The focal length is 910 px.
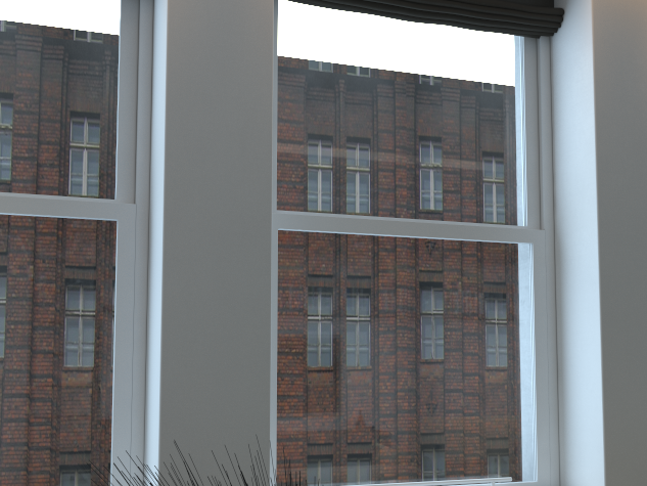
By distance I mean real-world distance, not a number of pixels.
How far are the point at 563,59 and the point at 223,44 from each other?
1.67 m

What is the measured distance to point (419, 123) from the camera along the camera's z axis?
4.04 m

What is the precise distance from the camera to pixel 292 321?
12.1 ft

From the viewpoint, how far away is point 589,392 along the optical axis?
3837 mm

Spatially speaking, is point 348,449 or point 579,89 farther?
point 579,89

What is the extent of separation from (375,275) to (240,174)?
0.82 metres

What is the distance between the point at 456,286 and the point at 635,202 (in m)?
0.86

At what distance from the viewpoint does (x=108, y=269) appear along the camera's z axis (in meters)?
3.47

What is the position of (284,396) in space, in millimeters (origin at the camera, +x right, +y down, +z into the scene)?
(-156, 618, 3636)

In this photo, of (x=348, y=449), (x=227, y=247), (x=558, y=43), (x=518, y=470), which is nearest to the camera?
(x=227, y=247)

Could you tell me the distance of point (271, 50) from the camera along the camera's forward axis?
3451mm

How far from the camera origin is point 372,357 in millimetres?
3784

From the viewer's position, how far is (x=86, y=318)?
3.42 m

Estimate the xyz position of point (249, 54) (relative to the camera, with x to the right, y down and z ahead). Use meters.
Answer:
(-0.27, -0.70, 3.42)

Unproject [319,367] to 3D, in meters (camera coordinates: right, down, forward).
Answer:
(-0.02, 0.51, 3.70)

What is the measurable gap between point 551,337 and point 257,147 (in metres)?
1.65

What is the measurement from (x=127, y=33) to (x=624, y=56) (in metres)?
2.13

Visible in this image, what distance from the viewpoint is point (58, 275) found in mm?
3412

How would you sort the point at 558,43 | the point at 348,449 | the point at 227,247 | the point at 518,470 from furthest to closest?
the point at 558,43 → the point at 518,470 → the point at 348,449 → the point at 227,247

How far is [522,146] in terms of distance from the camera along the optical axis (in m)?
4.21

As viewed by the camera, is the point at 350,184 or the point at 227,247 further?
the point at 350,184

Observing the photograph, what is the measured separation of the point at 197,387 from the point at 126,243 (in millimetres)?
672

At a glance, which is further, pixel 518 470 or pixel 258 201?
pixel 518 470
